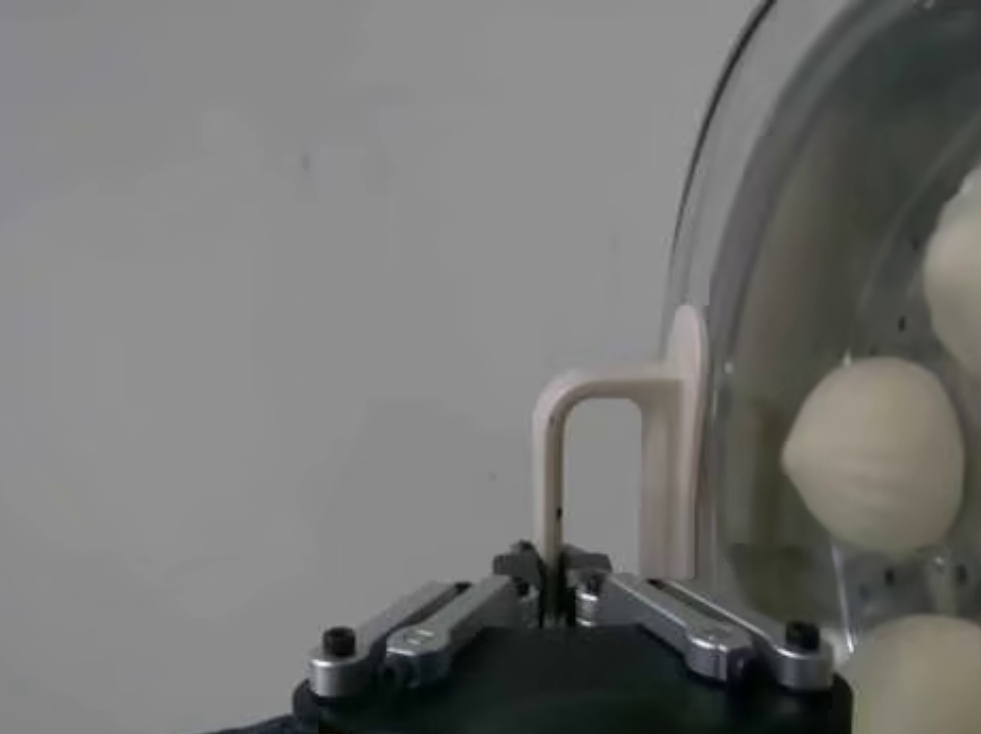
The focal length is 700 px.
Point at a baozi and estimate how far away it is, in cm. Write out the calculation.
Location: (875, 450)
Endpoints: (829, 374), (933, 540)
Size in pixels = √((933 - 829)² + (540 - 374)²) = 196 px
True size ≈ 7.2 cm
Depth = focal length · true size / size in pixels = 700 · 7.2 / 196 = 25.7 cm
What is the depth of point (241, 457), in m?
0.54
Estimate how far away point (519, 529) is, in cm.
54.4
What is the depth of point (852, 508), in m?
0.27
